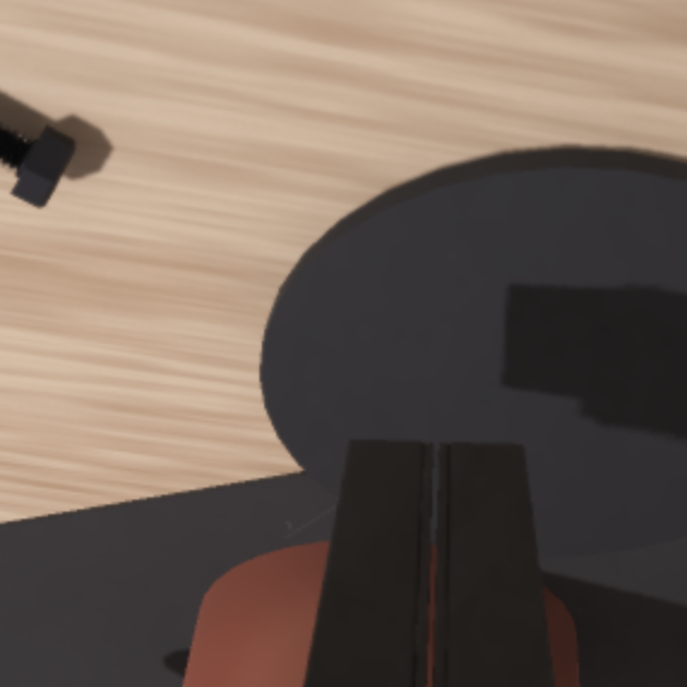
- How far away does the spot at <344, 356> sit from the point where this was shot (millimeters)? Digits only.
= 155
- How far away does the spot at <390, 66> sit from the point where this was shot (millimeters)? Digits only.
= 122
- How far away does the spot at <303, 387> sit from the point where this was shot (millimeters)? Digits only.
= 162
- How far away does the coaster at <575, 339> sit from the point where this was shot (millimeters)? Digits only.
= 147
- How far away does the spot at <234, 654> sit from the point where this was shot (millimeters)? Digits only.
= 199
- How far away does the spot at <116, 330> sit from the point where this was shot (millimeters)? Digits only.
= 164
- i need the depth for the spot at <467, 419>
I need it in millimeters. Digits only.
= 164
